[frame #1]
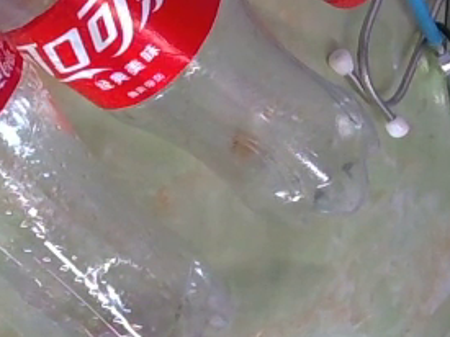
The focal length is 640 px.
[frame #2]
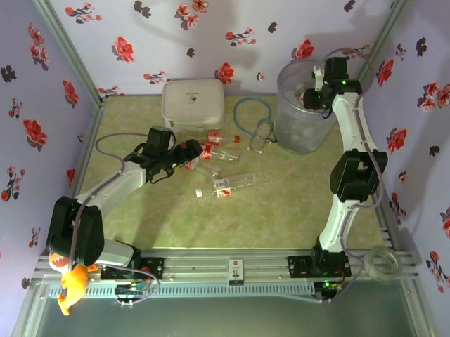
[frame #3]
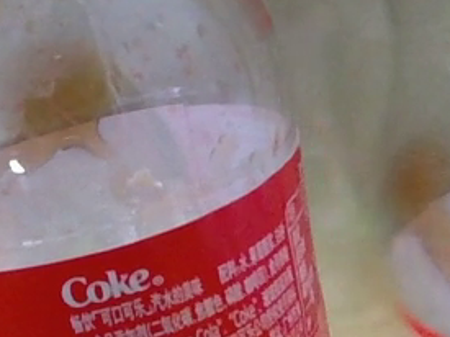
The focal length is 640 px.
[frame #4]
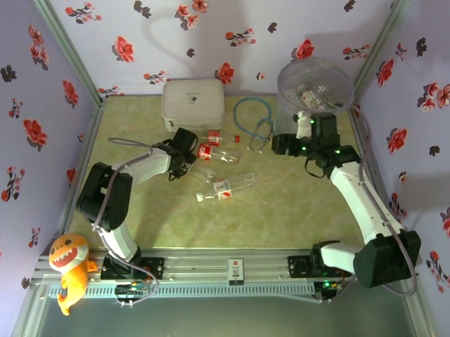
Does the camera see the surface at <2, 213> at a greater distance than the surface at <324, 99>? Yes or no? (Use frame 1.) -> no
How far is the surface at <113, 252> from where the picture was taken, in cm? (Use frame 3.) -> 6.7 centimeters
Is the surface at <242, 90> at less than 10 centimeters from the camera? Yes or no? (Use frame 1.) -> no
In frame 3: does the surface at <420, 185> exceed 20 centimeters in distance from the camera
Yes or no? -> no
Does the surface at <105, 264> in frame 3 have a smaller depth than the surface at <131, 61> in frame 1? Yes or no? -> yes
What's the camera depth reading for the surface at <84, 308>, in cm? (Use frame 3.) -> 6.8 centimeters
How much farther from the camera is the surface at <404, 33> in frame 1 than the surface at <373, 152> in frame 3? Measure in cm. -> 23.8 centimeters
